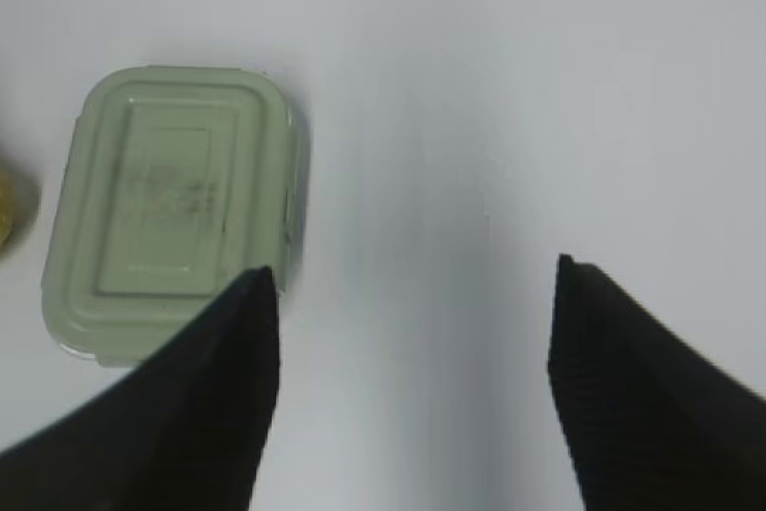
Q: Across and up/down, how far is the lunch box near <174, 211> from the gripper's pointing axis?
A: You'd move 10.8 centimetres to the left and 7.5 centimetres down.
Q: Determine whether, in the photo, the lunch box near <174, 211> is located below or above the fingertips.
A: In the photo, the lunch box near <174, 211> is above the fingertips.
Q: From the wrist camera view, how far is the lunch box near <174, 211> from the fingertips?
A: I'd put it at 22.6 centimetres.
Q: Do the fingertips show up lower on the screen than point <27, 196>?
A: Yes.
